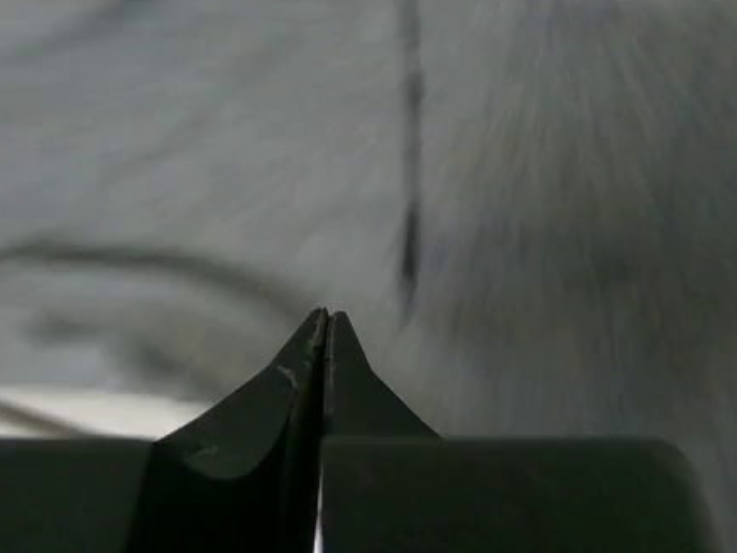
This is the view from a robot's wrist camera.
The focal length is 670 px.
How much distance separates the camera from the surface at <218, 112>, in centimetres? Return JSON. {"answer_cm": 21.9}
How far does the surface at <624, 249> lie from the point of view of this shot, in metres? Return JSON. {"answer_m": 0.196}
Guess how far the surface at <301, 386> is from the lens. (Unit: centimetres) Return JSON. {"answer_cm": 10.0}
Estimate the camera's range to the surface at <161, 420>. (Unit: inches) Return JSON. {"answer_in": 14.0}
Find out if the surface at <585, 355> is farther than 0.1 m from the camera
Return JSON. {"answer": true}
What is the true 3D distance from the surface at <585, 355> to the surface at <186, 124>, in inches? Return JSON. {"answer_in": 6.1}
